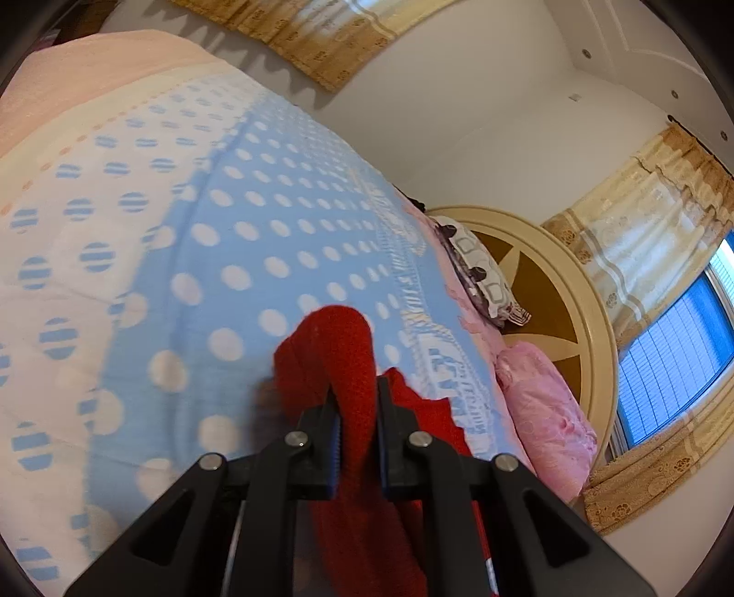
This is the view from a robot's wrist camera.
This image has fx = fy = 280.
Operator: is the point at (373, 93) further away than 20 inches from cam
a) Yes
b) No
Robot: a
Operator: How far off is the point at (560, 248) from whoever took this picture?
a) 25.8 inches
b) 43.3 inches
c) 122.2 inches
d) 72.7 inches
Robot: b
Operator: Depth of the point at (446, 263) minus depth of the point at (307, 489)?
a) 21.7 inches
b) 65.1 inches
c) 37.6 inches
Robot: c
